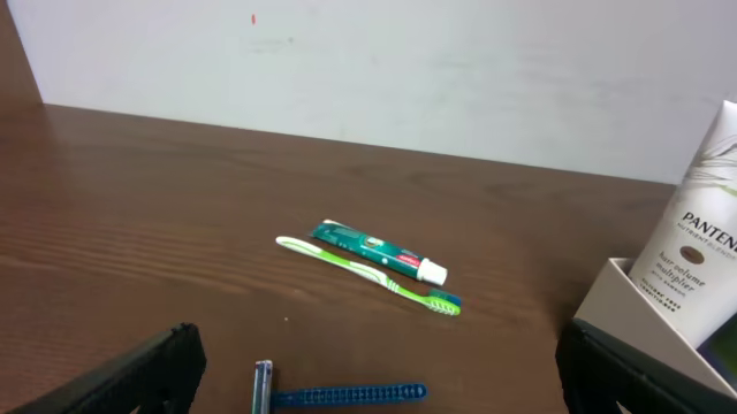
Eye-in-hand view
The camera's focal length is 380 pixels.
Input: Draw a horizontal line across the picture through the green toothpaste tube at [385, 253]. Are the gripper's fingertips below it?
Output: yes
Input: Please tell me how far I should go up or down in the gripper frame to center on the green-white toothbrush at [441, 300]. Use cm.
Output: down 14.3cm
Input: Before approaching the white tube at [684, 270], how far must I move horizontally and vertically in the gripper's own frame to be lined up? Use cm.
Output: right 19.9cm and down 6.7cm
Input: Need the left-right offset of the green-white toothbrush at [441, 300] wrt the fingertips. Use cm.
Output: right 6.1cm
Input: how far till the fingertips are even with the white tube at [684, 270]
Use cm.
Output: 12.3cm
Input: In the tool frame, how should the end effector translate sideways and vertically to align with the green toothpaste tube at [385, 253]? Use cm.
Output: right 1.3cm and down 12.4cm
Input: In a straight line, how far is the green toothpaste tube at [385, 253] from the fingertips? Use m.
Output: 0.263m
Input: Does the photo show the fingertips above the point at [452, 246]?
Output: no
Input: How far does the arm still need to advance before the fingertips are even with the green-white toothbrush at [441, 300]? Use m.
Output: 0.186m
